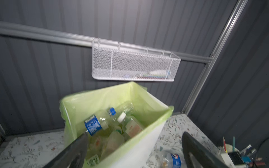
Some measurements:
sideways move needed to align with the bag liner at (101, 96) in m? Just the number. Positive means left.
0.122
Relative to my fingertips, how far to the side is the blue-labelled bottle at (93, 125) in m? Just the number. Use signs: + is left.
0.144
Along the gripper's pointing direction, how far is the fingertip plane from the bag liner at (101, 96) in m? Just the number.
0.248
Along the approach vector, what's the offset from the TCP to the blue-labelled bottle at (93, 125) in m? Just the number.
0.181
